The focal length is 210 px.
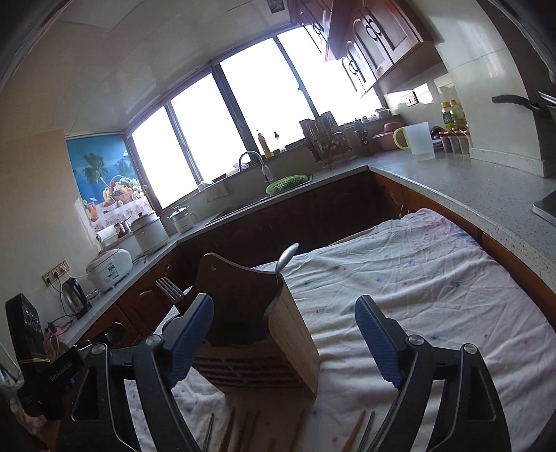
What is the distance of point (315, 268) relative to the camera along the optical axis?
1.477ft

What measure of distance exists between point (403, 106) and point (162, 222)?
8.239 feet

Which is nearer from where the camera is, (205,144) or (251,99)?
(251,99)

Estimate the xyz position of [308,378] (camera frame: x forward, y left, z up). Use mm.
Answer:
(191, -27, -148)

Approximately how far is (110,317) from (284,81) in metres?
2.13

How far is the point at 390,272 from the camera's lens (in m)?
0.33

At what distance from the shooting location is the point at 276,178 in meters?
1.67

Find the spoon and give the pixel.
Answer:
(289, 256)

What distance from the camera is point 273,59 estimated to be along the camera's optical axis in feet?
4.71

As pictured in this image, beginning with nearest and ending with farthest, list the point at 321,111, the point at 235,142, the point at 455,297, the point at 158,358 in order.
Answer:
1. the point at 158,358
2. the point at 455,297
3. the point at 321,111
4. the point at 235,142

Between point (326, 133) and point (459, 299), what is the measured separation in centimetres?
139.2

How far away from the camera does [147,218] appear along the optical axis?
4.517ft

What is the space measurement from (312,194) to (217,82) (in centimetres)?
151.2

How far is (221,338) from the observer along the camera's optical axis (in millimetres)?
182

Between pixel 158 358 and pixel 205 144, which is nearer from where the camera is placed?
pixel 158 358

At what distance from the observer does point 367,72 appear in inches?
36.67

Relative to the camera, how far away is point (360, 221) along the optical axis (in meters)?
1.19

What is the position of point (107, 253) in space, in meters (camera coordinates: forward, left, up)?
(1.000, 1.084, -0.092)

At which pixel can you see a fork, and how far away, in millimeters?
(170, 289), 246 millimeters
